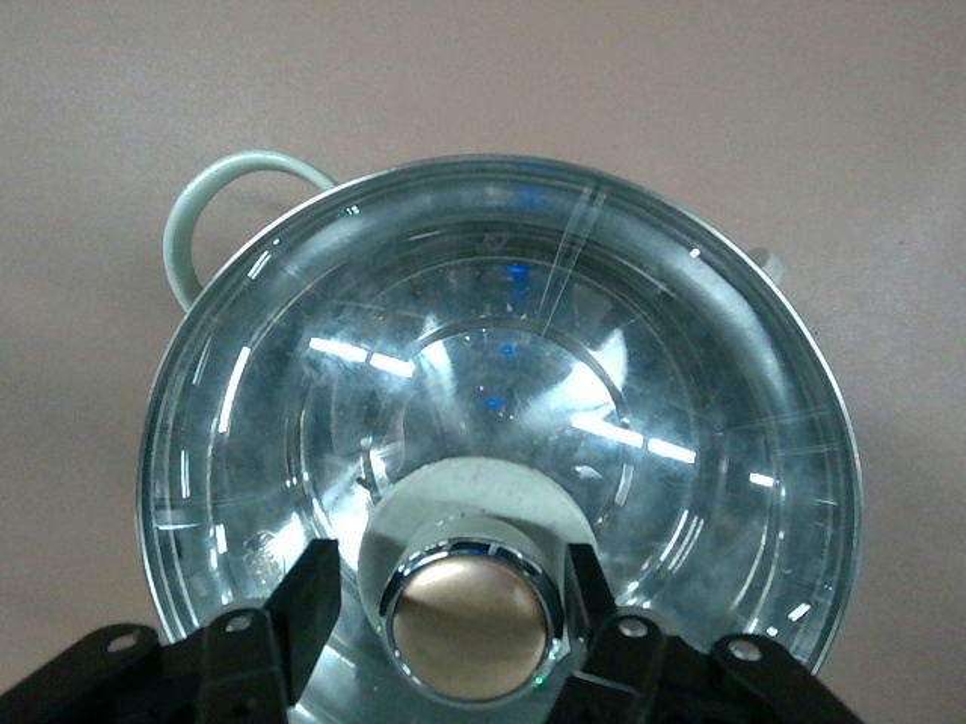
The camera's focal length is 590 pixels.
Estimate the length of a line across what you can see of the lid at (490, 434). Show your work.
True span: about 22.4 cm
Edges: (139, 490), (833, 381)
Apparent span = sqrt((833 - 139)^2 + (490 - 381)^2) = 703 px
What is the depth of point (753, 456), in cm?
19.4
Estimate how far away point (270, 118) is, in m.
0.313
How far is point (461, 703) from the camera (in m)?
0.136
